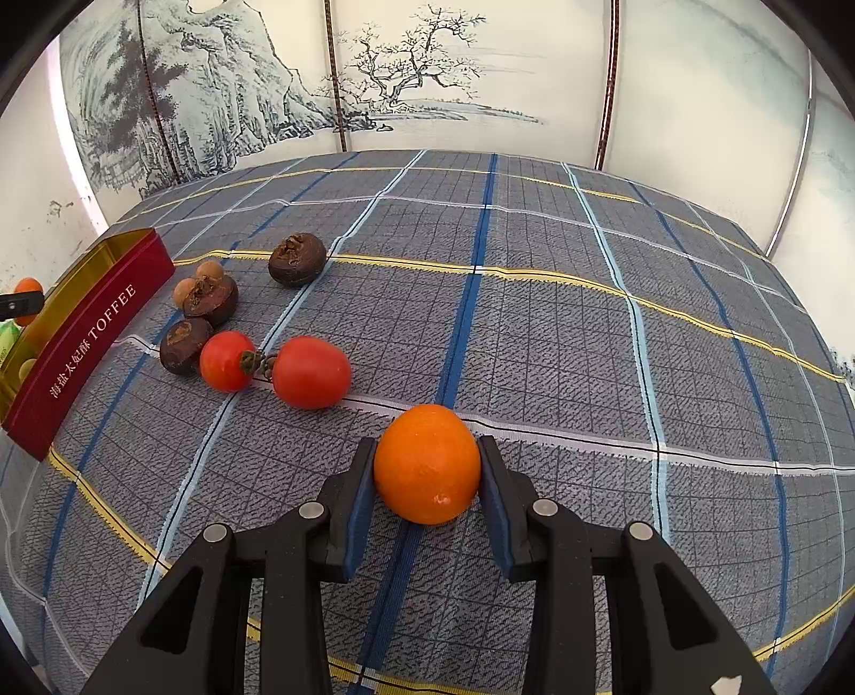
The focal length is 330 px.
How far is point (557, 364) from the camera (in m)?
0.155
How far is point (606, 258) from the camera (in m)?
0.219
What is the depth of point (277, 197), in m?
0.327
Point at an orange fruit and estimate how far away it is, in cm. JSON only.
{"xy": [426, 457], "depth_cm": 9.4}
